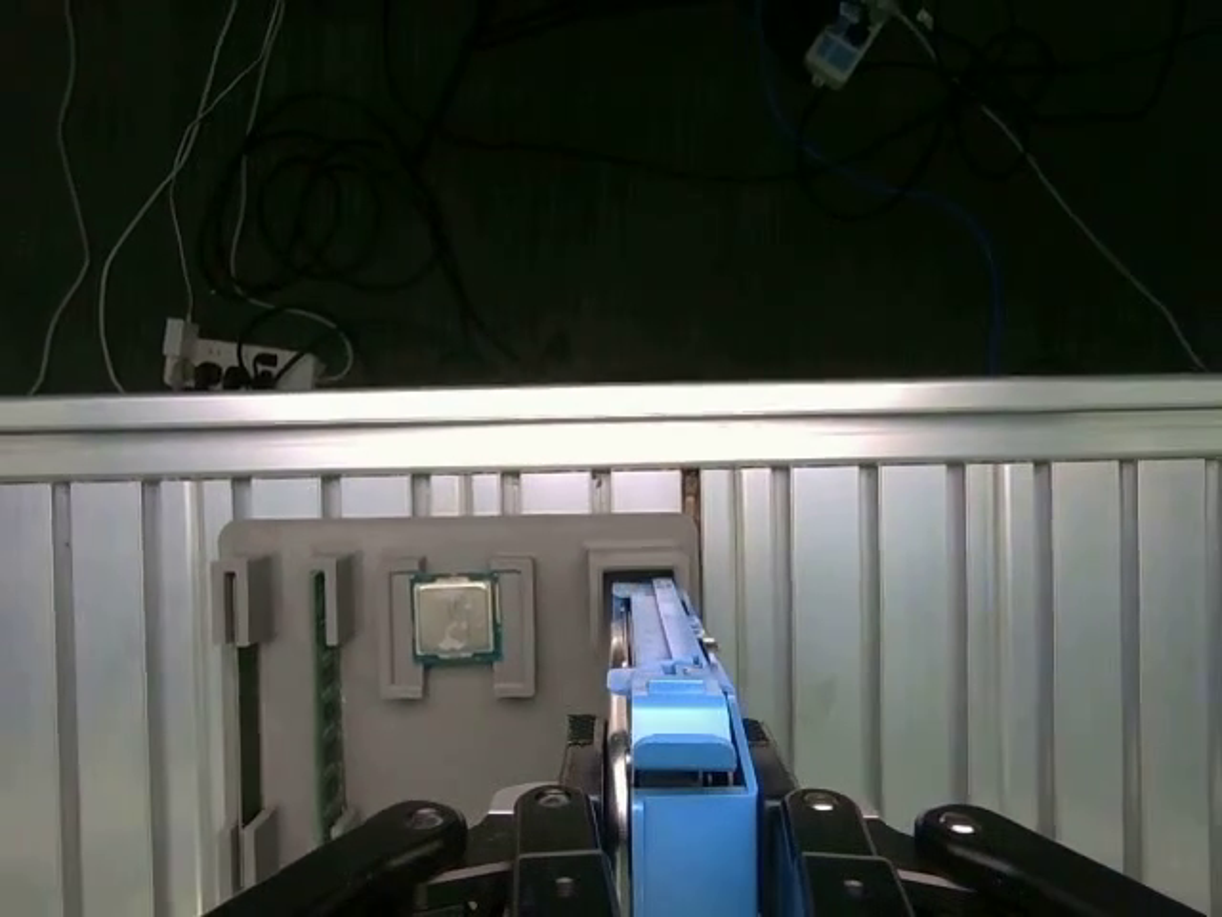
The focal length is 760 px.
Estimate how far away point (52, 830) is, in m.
0.333
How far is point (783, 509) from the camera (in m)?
0.339
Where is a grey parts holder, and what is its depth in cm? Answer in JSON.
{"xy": [371, 725], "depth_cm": 32.7}
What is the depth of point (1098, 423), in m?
0.341
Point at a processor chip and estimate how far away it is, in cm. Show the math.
Position in the image: (455, 619)
Edge pixels: (454, 576), (457, 662)
Span in pixels = √((457 - 454)² + (662 - 576)²) = 86 px
Real span ≈ 3.6 cm
Distance from the camera = focal length · real span / span in pixels = 760 · 3.6 / 86 = 31.8 cm
